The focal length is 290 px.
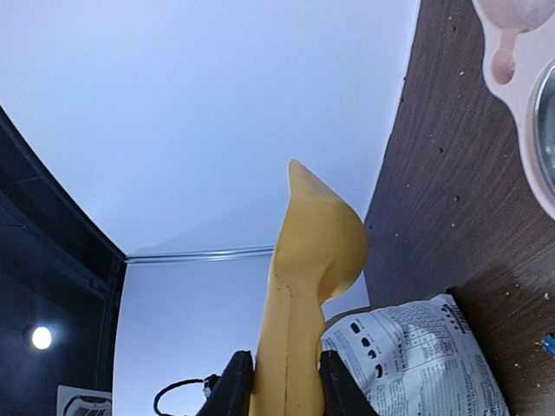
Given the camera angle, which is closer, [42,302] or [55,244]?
[42,302]

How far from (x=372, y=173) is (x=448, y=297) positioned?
1.540 feet

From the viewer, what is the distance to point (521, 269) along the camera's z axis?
0.247 m

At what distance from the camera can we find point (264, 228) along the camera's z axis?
0.991 m

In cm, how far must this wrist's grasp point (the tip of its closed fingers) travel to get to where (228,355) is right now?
92.6

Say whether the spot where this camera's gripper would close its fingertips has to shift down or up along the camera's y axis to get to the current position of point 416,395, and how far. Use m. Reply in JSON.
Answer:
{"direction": "down", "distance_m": 0.158}

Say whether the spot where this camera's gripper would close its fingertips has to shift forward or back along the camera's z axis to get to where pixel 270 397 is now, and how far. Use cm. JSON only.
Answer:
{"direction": "back", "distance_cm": 1.9}

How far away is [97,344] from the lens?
2.325 m

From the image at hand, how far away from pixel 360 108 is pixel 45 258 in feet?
8.685

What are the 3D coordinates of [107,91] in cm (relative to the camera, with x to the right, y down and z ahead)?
(-37.5, -24.5, 52.2)

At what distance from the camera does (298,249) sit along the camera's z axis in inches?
4.94

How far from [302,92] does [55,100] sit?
566mm

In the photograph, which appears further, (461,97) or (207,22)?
(207,22)

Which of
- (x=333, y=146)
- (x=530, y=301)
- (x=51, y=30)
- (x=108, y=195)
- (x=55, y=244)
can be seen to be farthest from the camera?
(x=55, y=244)

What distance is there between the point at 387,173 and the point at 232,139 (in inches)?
14.97

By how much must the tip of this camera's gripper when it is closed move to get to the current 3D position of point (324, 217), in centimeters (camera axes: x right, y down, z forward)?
(1.8, -4.9, 4.2)

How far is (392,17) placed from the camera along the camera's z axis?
428 millimetres

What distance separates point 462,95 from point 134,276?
1.175 meters

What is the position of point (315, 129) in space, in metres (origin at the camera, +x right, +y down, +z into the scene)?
(0.076, -0.175, 0.658)

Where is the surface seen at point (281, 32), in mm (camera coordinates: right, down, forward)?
(-1, -309, 463)

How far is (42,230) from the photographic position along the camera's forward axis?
1937 millimetres

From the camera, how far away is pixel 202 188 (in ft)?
2.639

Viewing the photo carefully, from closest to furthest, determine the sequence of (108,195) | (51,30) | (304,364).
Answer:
(304,364)
(51,30)
(108,195)

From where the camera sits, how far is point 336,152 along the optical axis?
2.366ft

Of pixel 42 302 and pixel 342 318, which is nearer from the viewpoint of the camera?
pixel 342 318

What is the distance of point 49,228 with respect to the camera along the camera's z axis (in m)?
2.049

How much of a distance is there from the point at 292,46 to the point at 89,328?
3.019 meters
